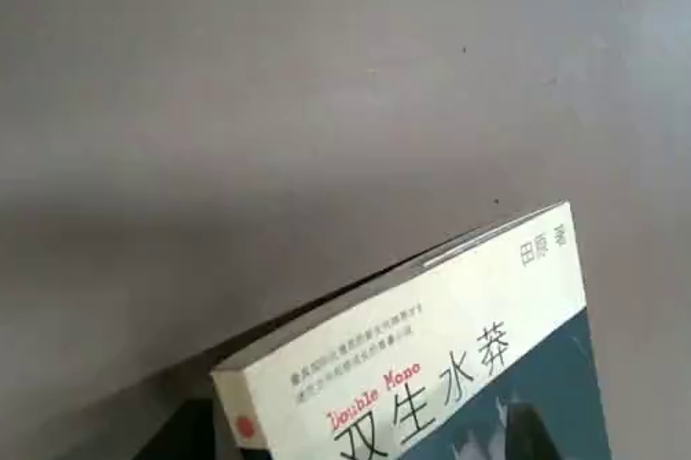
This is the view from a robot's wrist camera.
Query: For alignment with the tan title strip at (416, 354), would you move the gripper left or right?
Result: right
Query: I want to know how far the tan title strip at (416, 354) is from the camera. (Unit: centimetres) Number only.
Result: 17.0
Query: Along the hand's up/down axis, how far is the tan title strip at (416, 354) from the gripper's pointing line? (Unit: centimetres) Number only. Positive means down.
Result: -1.2
